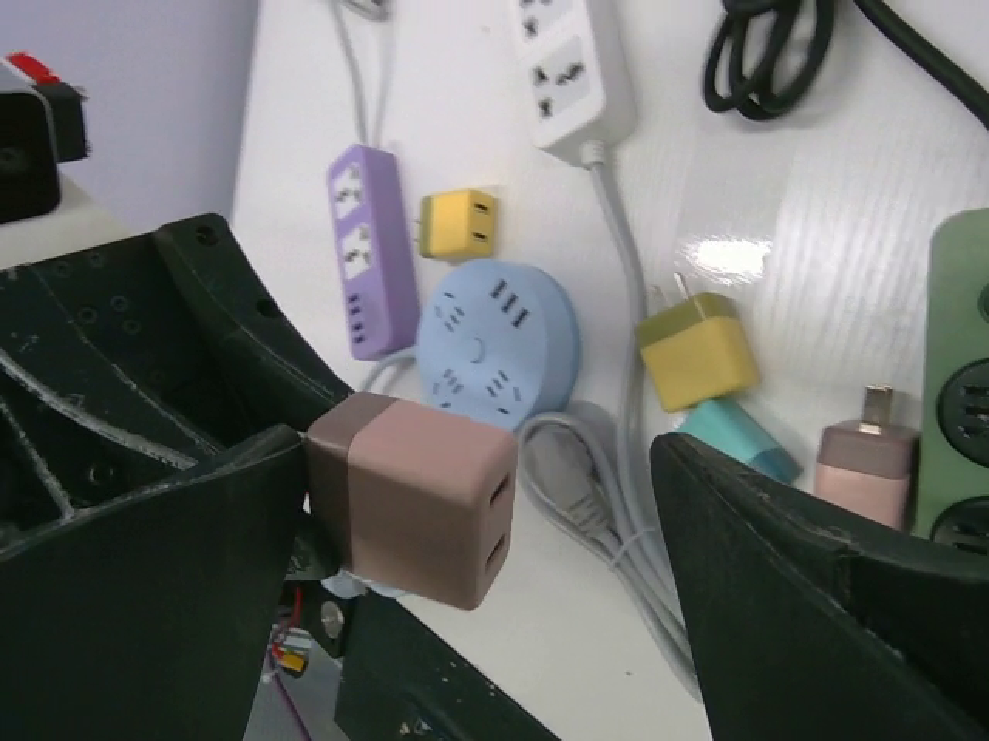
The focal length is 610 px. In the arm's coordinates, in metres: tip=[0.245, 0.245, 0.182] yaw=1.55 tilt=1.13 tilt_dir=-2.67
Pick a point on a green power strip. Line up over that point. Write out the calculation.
Green power strip: at (955, 371)
Going straight down, the gripper lands at: (732, 425)
Gap right in the picture ≈ 0.077 m
Gap up in the picture ≈ 0.021 m
Picture right, in the arm's axes = (cos(yaw), sin(yaw)) = (cos(1.55), sin(1.55)) = (0.021, 1.000)
Picture up, in the arm's axes = (-sin(yaw), cos(yaw)) = (-1.000, 0.021)
Move = gap right × picture right + gap up × picture up = 0.077 × (0.021, 1.000) + 0.021 × (-1.000, 0.021) = (-0.019, 0.077) m
Target = tip + move = (0.245, 0.245) + (-0.019, 0.077) = (0.226, 0.322) m
Length of the move = √((-0.019)² + 0.077²) = 0.079 m
Lined up before moving (within 0.02 m)? 0.079 ≥ 0.02, so no
